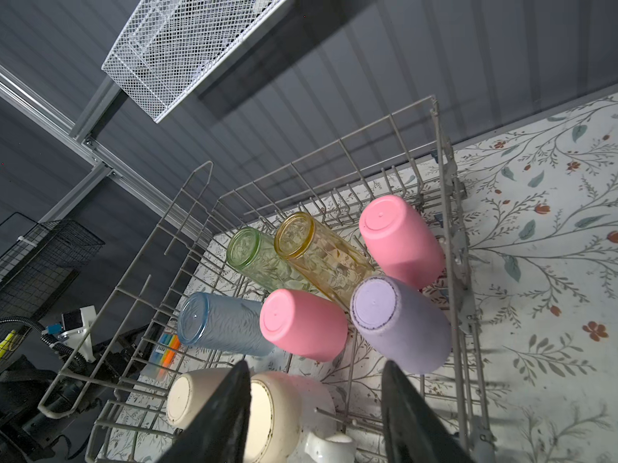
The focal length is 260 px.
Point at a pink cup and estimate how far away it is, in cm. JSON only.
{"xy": [302, 320], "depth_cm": 30.1}
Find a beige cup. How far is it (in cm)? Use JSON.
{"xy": [194, 388], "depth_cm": 31.7}
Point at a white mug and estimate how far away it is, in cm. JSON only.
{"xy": [291, 435], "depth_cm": 24.7}
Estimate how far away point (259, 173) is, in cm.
71.9
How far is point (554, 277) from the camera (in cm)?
29.1
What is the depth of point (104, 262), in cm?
74.7
